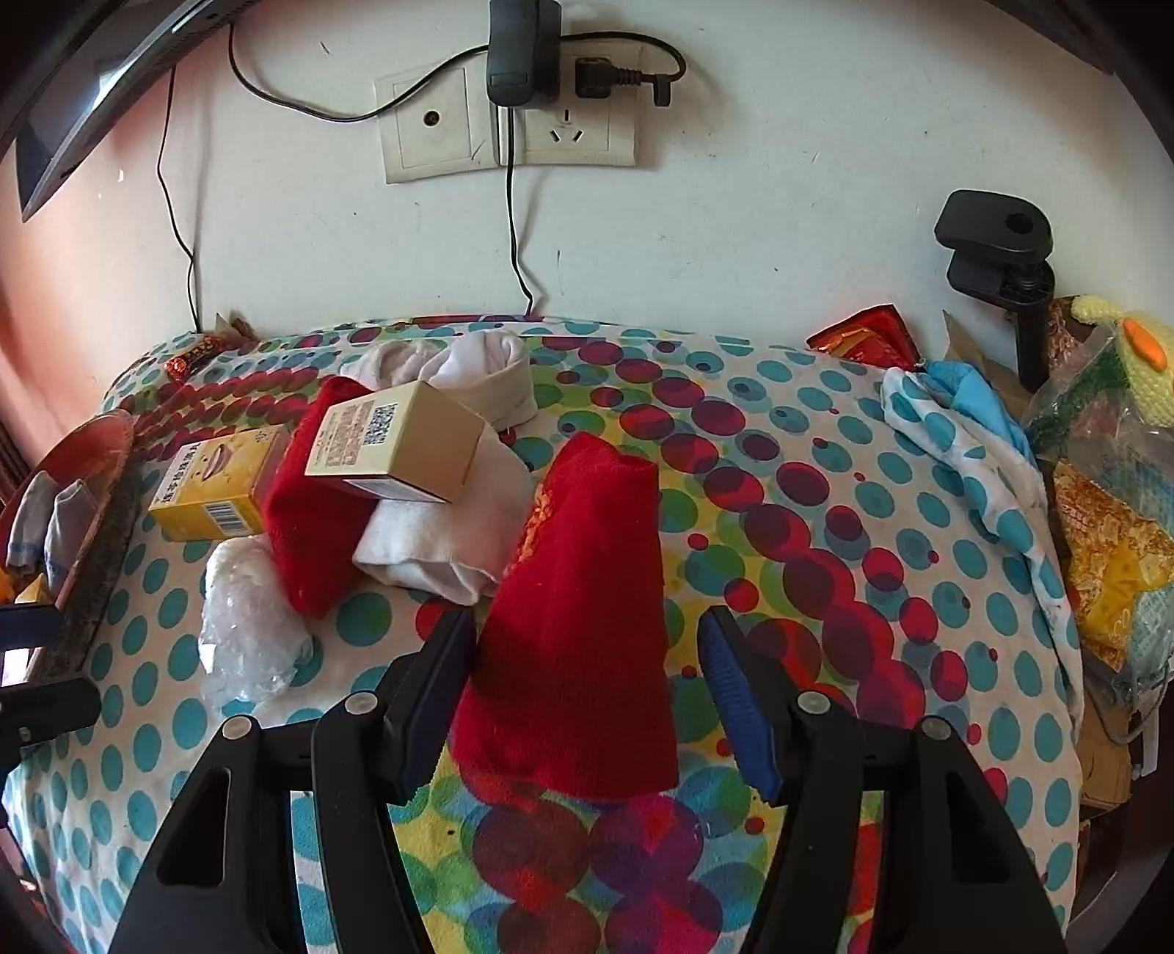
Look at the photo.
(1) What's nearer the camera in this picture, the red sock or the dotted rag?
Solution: The red sock.
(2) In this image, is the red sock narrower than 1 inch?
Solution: No.
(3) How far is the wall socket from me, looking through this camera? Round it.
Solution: 8 inches.
